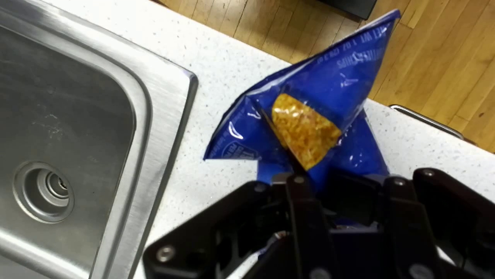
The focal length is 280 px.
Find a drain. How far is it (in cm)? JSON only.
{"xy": [43, 194], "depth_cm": 51.5}
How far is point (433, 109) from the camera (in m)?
1.047
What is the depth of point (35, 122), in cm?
44.9
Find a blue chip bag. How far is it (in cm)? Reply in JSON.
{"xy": [298, 112], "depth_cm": 13.4}
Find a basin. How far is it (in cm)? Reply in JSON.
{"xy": [97, 97], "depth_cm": 41.9}
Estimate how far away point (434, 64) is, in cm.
100.6
